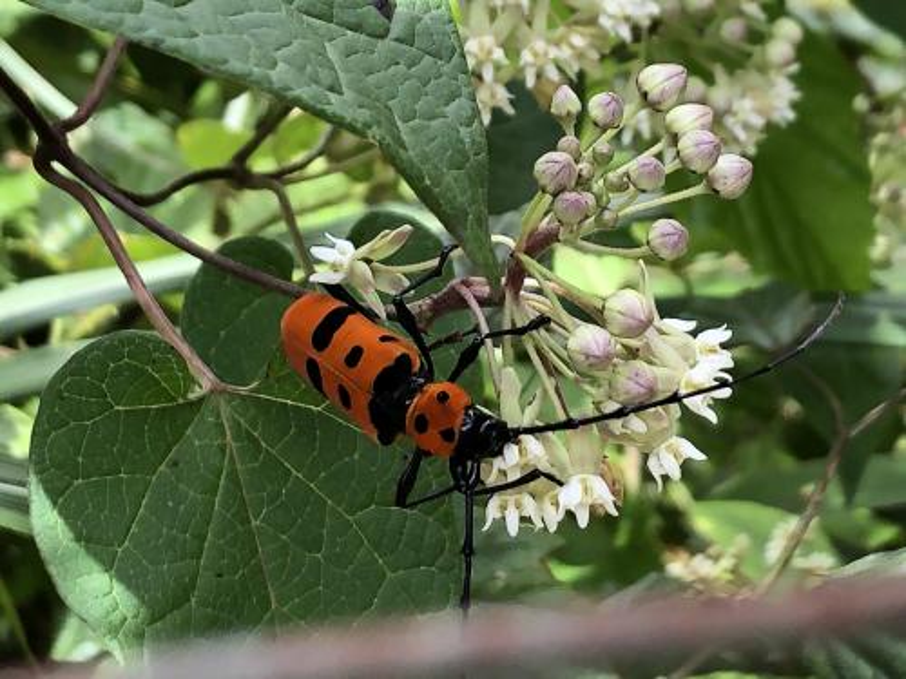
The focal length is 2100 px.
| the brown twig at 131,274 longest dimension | 2.3 cm |
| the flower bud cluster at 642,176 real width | 1.4 cm |
